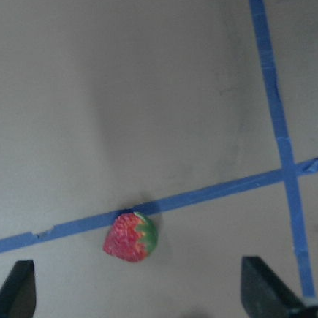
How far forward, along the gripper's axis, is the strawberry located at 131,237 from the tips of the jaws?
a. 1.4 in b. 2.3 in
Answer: b. 2.3 in
